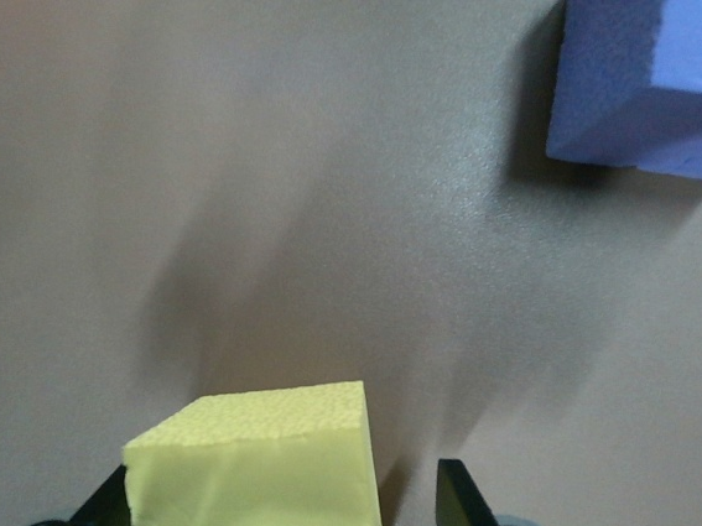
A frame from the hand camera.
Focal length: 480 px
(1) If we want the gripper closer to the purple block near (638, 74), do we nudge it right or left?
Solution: Right.
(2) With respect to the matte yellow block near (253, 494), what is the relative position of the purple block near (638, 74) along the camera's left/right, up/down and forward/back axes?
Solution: Right 0.090m / up 0.099m / back 0.004m.
